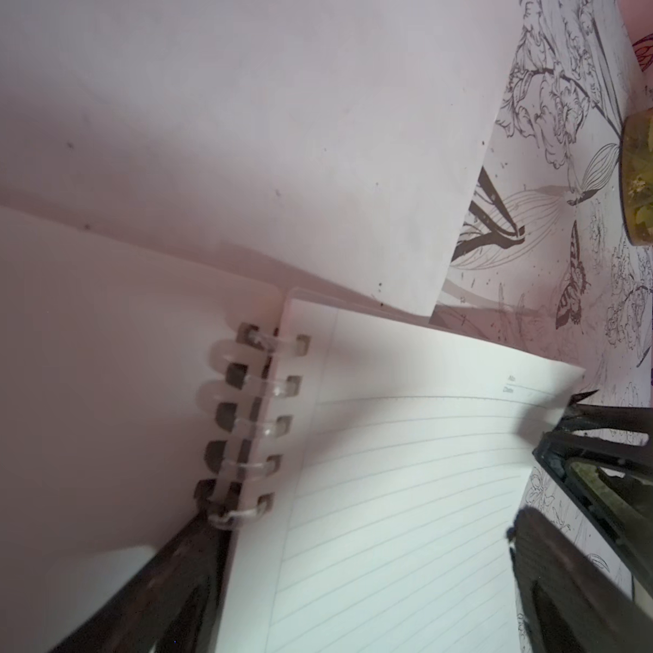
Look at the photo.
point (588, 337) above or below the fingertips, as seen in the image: Above
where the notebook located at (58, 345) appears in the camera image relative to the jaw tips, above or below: Above
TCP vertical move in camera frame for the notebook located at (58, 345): Up
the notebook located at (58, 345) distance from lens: 6.8 centimeters
